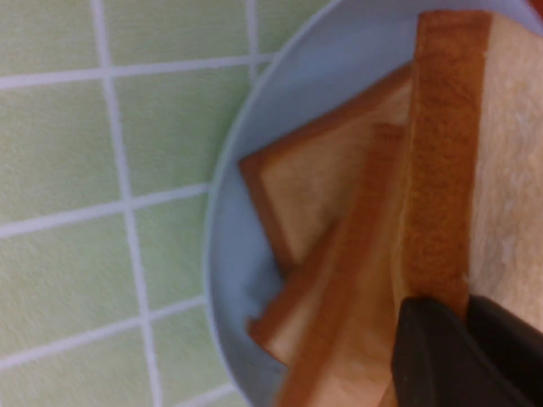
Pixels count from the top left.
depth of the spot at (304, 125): 17.3 centimetres.
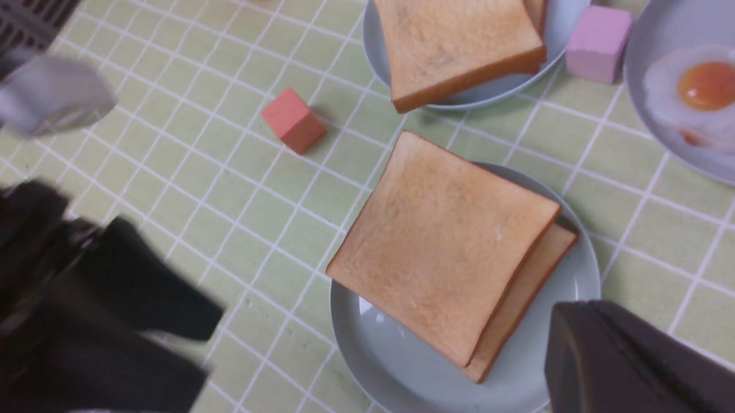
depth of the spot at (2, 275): 18.8 centimetres.
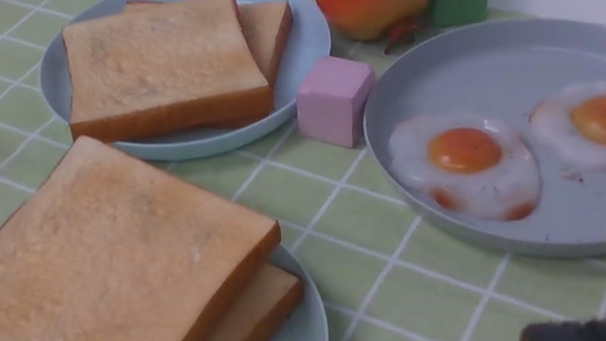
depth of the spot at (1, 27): 66.6 centimetres.
